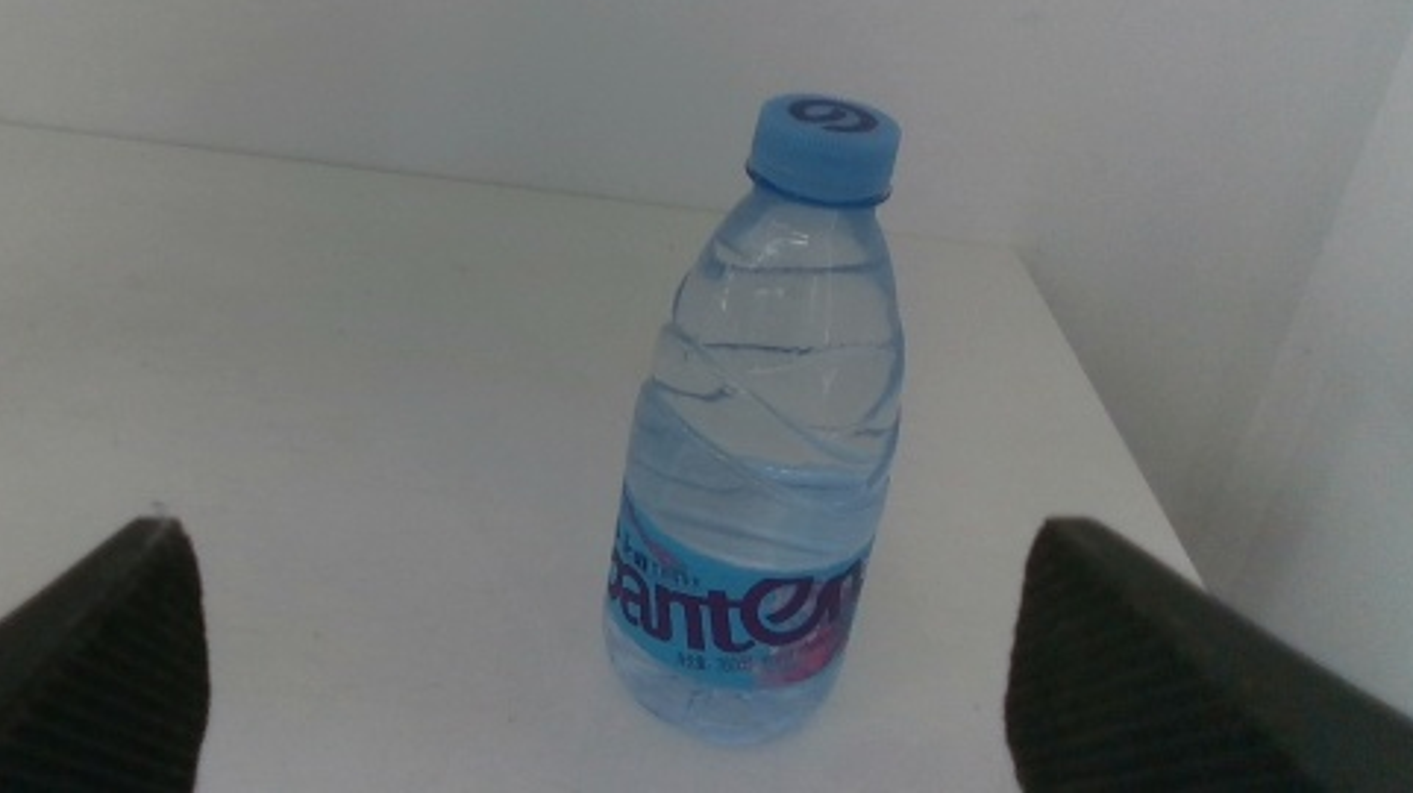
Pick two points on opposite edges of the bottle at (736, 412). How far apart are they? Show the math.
True size ≈ 6.1 cm
Edge pixels: (642, 394), (895, 444)
Size in pixels = sqrt((895 - 642)^2 + (444 - 394)^2) = 258 px
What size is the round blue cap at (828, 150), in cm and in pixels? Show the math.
True size ≈ 2.9 cm
Edge pixels: (757, 135), (892, 165)
Size in pixels = sqrt((892 - 757)^2 + (165 - 135)^2) = 138 px
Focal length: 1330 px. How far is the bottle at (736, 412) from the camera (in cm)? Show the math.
Distance from the camera = focal length * true size / size in pixels = 1330 * 6.1 / 258 = 31.4 cm
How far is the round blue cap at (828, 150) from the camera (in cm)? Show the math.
Distance from the camera = focal length * true size / size in pixels = 1330 * 2.9 / 138 = 27.9 cm
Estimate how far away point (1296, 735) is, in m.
0.080
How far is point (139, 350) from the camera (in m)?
0.486
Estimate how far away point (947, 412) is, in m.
0.514
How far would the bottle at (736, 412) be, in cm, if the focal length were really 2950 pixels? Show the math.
Distance from the camera = focal length * true size / size in pixels = 2950 * 6.1 / 258 = 69.7 cm
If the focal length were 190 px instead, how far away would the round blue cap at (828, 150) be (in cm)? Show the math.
Distance from the camera = focal length * true size / size in pixels = 190 * 2.9 / 138 = 4.0 cm
